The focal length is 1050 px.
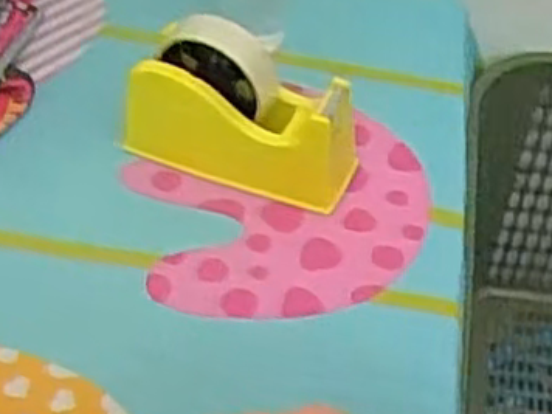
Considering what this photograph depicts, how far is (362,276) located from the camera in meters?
0.699

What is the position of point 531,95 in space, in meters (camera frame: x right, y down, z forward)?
(0.245, -0.107, 1.009)

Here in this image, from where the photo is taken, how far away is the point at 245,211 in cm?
73.1

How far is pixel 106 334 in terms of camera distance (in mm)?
678

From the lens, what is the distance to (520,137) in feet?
3.445

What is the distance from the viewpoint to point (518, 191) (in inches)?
43.44

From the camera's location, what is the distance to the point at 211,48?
0.707 metres

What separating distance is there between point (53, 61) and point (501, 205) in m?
0.524

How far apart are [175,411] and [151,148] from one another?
187 mm

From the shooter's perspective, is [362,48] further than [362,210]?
Yes

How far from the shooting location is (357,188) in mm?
752

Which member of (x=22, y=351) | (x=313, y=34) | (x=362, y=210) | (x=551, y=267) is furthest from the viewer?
(x=551, y=267)

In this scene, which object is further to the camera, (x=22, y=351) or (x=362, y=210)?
(x=362, y=210)

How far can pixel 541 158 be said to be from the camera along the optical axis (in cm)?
106.9

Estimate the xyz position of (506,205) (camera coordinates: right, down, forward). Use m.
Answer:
(0.246, -0.002, 1.120)

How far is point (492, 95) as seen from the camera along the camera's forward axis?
1.014 metres

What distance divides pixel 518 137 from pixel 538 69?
0.298ft

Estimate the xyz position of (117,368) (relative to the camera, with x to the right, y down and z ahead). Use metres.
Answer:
(-0.103, 0.104, 0.678)

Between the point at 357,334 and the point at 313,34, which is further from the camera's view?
the point at 313,34

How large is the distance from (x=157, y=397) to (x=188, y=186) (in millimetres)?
154

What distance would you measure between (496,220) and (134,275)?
1.830 ft

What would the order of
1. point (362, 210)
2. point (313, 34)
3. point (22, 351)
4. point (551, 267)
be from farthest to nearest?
point (551, 267), point (313, 34), point (362, 210), point (22, 351)

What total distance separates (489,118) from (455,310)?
0.400 meters
